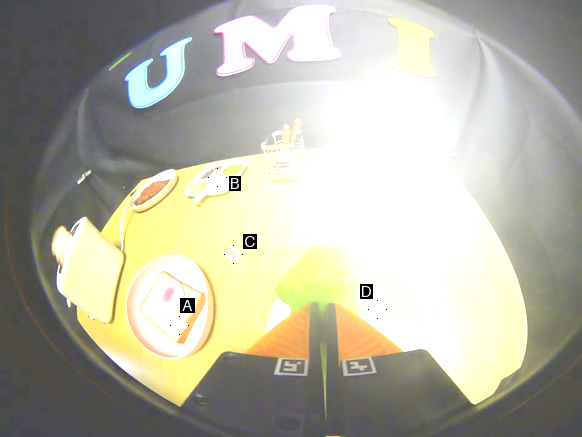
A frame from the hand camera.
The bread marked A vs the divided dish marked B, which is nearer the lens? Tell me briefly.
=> The bread, I think.
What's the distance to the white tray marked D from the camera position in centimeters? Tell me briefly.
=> 19.1 cm, roughly.
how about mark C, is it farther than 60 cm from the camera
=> no
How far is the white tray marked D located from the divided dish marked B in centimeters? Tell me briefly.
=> Looks like 51.2 cm.
